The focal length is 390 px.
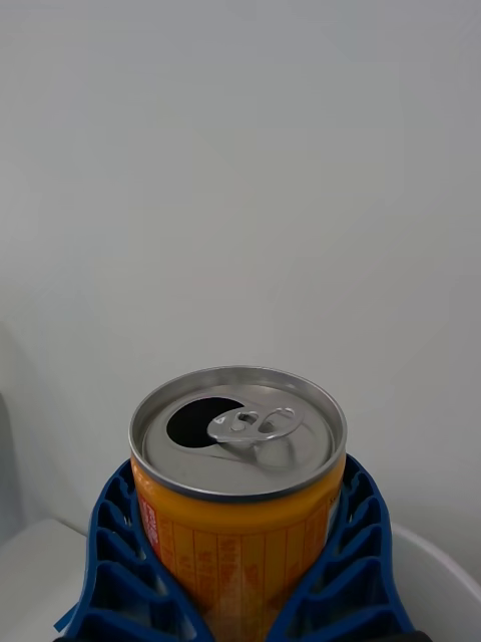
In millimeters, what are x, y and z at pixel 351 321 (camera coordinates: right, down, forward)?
(69, 0, 244)

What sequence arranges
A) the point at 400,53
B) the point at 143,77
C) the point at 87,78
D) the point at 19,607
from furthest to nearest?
the point at 19,607 > the point at 87,78 > the point at 143,77 > the point at 400,53

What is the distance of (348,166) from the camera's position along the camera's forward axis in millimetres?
212

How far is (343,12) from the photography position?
188 mm

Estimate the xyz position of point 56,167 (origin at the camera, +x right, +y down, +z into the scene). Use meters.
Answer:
(-0.165, -0.140, 0.352)

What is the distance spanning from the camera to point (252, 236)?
0.263m

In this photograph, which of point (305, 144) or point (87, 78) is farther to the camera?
point (87, 78)

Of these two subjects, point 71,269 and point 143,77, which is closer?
point 143,77

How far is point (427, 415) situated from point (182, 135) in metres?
0.240

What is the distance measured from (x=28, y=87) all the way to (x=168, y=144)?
0.550 ft

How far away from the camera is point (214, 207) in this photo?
27.1cm

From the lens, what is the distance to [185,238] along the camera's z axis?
0.972 feet

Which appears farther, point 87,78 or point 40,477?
point 40,477

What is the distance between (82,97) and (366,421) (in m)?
0.323

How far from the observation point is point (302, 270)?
0.821 feet

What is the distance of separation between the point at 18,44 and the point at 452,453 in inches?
17.86

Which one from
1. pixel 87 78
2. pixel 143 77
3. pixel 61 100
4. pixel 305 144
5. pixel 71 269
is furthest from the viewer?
pixel 71 269

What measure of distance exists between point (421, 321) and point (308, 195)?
0.318ft

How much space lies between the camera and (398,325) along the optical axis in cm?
22.7

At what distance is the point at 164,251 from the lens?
31.4 centimetres

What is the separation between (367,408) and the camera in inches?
10.21

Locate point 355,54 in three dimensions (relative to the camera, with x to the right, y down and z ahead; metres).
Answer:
(0.057, -0.131, 0.191)

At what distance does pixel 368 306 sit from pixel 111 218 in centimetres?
22.6
